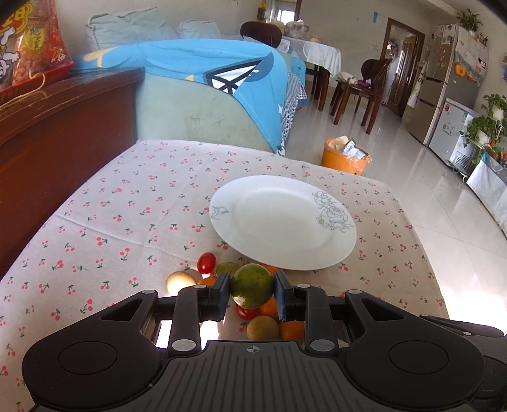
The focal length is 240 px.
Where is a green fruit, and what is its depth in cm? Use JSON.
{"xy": [252, 285], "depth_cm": 13.5}
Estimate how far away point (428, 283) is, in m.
0.269
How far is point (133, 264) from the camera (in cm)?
24.2
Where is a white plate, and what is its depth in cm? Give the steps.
Pixel: (282, 222)
Endpoints: (210, 202), (355, 242)
Size in the image = √((355 - 210)² + (242 - 202)²) = 150 px
True size ≈ 20.2 cm
Distance = focal length · true size / size in the image = 240 · 20.2 / 150 = 32.3 cm
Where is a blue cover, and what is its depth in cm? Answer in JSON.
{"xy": [250, 72], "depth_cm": 38.1}
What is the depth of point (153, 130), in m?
0.479
